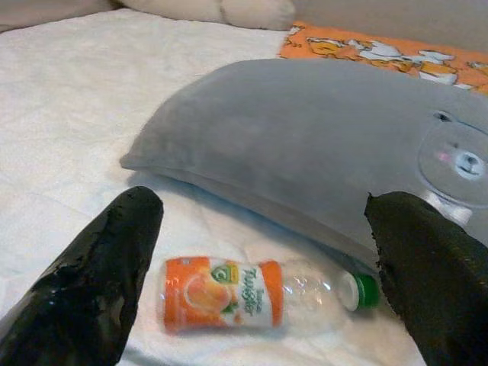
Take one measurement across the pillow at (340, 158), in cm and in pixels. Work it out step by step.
True span ≈ 30.9 cm
Edges: (158, 110), (465, 191)
Span in the image = √((465 − 158)² + (191 − 110)²) = 318 px
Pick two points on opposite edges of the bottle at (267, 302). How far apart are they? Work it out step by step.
True span ≈ 5.3 cm
Edges: (267, 327), (268, 261)
Span in the image = √((268 − 267)² + (327 − 261)²) = 66 px
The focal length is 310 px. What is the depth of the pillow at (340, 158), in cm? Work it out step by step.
Depth = focal length × true span ÷ span in the image = 310 × 30.9 ÷ 318 = 30.1 cm
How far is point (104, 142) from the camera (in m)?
0.461
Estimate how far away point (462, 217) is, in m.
0.220
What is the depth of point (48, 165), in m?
0.411
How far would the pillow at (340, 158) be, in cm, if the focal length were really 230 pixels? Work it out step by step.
Depth = focal length × true span ÷ span in the image = 230 × 30.9 ÷ 318 = 22.3 cm
